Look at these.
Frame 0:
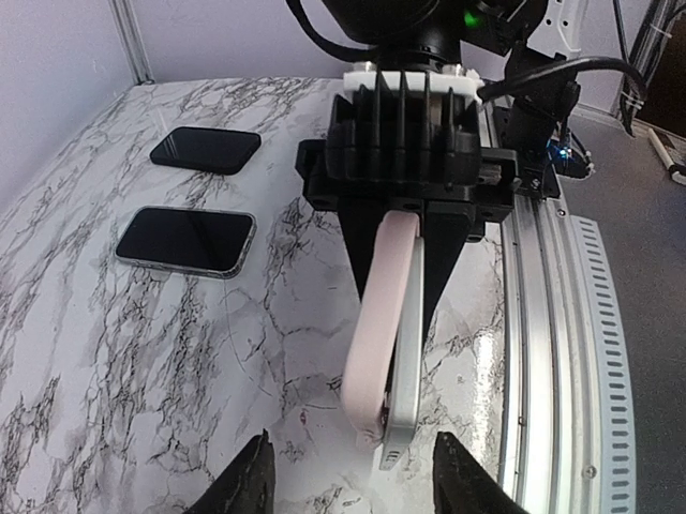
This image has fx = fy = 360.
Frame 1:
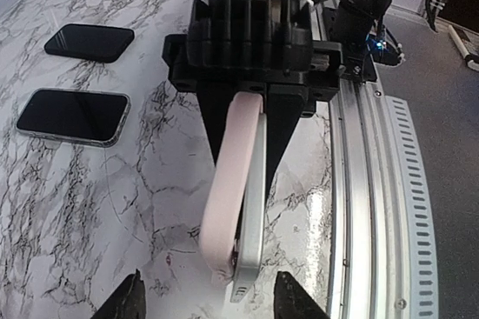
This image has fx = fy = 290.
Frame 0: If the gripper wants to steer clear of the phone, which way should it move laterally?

right

